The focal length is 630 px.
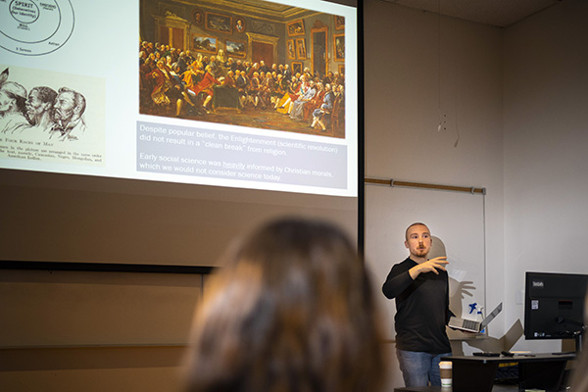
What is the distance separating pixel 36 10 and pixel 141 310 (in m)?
1.85

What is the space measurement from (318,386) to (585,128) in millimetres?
4702

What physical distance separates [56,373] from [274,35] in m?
2.58

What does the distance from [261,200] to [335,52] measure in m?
1.27

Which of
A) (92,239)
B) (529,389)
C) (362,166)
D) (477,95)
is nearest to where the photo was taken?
(529,389)

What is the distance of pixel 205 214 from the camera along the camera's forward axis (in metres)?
3.94

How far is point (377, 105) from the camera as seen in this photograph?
487 centimetres

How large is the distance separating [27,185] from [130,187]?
22.2 inches

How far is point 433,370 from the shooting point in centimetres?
413

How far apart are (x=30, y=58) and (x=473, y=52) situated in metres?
3.60

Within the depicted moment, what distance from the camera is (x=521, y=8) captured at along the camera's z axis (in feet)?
16.9

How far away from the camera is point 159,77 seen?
389cm

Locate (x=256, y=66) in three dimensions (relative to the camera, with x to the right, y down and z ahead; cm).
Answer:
(-26, -89, 428)

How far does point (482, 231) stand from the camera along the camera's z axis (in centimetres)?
518

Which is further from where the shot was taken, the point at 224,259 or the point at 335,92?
the point at 335,92

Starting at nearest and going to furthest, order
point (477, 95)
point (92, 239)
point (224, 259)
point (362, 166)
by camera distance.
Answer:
1. point (224, 259)
2. point (92, 239)
3. point (362, 166)
4. point (477, 95)

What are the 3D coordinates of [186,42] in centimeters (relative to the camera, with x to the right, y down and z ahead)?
(-69, -99, 404)

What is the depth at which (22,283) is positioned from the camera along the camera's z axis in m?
3.50

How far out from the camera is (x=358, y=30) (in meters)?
4.62

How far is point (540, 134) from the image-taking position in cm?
506

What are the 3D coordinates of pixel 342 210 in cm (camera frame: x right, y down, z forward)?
(34, 10, 439)

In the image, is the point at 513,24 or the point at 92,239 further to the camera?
the point at 513,24

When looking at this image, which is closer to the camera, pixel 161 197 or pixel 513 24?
pixel 161 197
